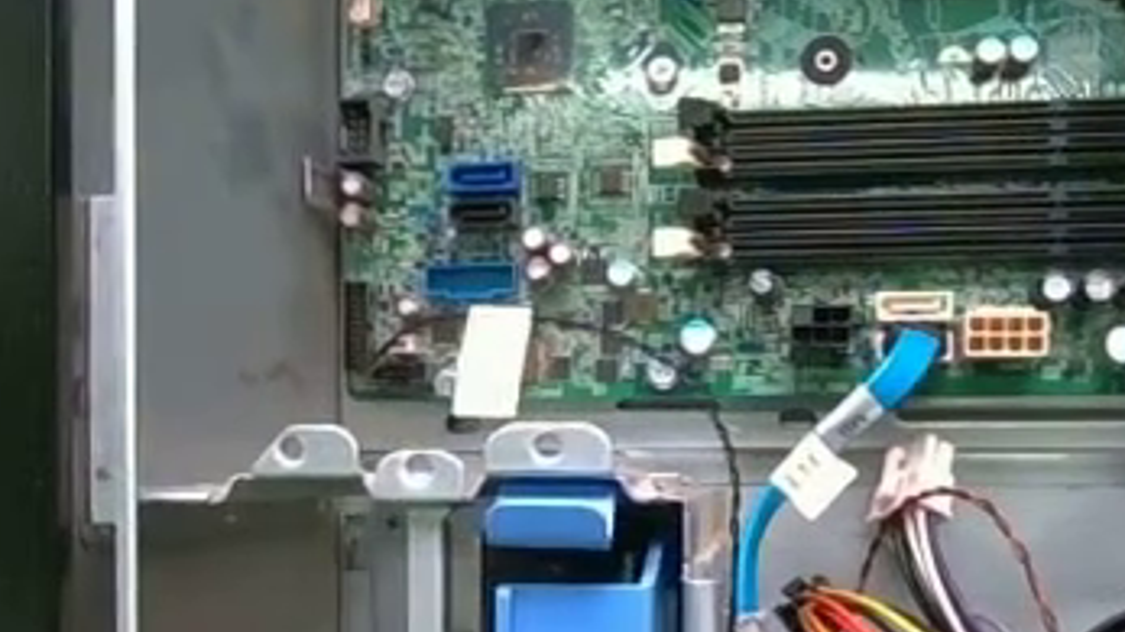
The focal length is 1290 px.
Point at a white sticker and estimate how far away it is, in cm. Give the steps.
Pixel: (494, 328)
Edge pixels: (484, 417), (500, 304)
Size in the image = sqrt((500 - 484)^2 + (417 - 304)^2) = 114 px
True size ≈ 2.4 cm
Distance from the camera = focal length * true size / size in the image = 1290 * 2.4 / 114 = 27.2 cm
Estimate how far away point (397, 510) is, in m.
0.185
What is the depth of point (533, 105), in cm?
31.9
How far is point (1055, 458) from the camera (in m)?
0.311
